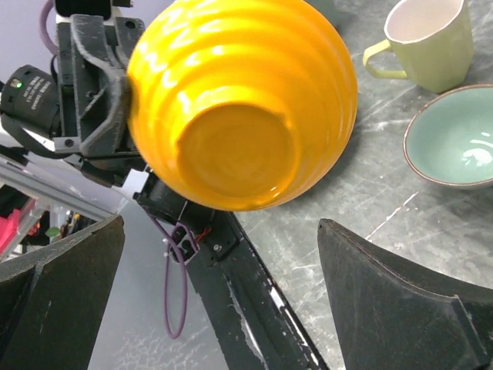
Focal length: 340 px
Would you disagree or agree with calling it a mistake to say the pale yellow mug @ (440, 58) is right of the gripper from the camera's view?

disagree

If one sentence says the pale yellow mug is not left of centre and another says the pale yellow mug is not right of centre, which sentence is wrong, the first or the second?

the second

